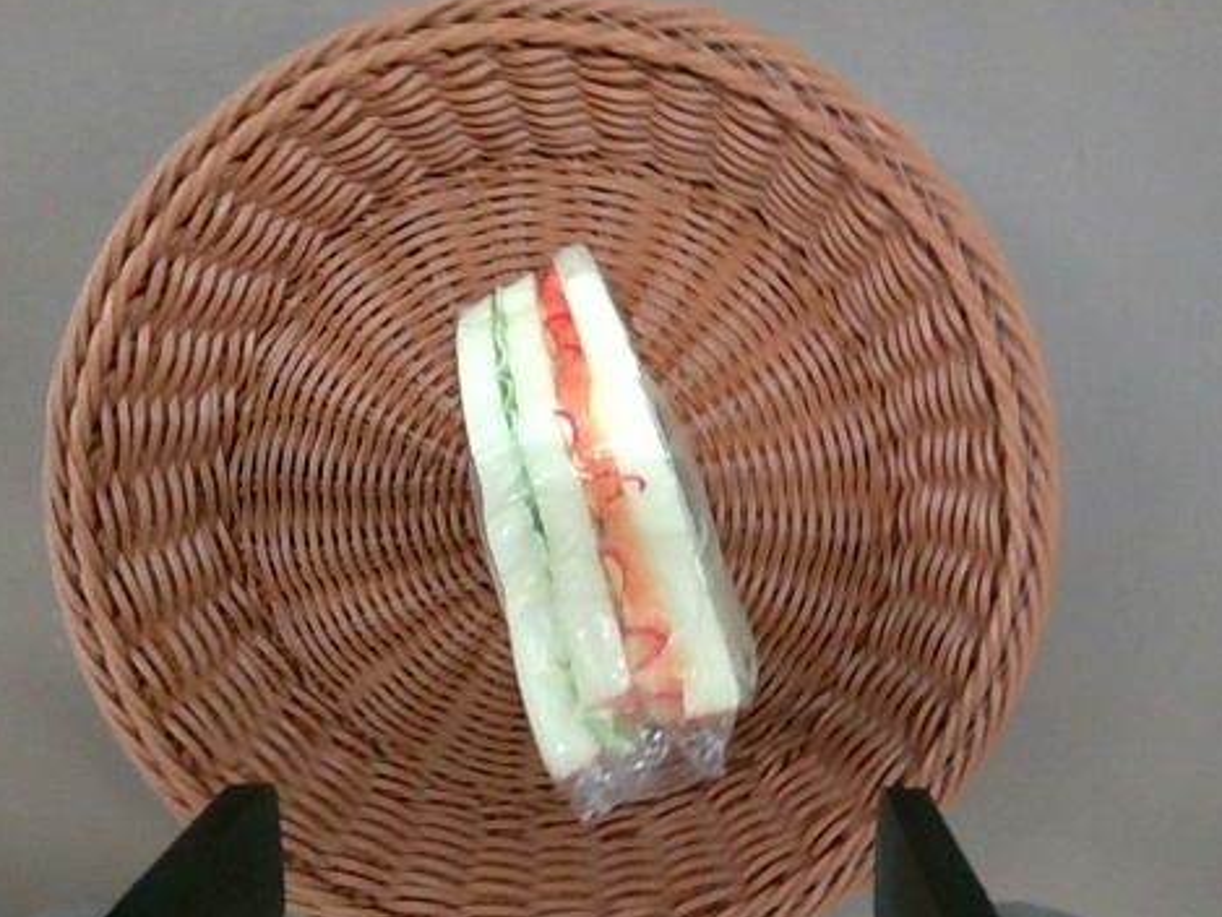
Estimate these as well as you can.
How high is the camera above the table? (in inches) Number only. 13.4
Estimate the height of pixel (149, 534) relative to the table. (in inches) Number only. 1.4
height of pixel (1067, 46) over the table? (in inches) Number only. 0.0
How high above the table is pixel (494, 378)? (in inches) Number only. 2.5
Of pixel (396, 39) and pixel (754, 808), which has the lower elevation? pixel (754, 808)
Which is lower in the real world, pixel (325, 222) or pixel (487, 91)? pixel (325, 222)
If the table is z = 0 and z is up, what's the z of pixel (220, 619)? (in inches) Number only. 0.9
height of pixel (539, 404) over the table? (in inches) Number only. 2.9
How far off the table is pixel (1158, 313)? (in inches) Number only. 0.0
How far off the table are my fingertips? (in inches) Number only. 7.4
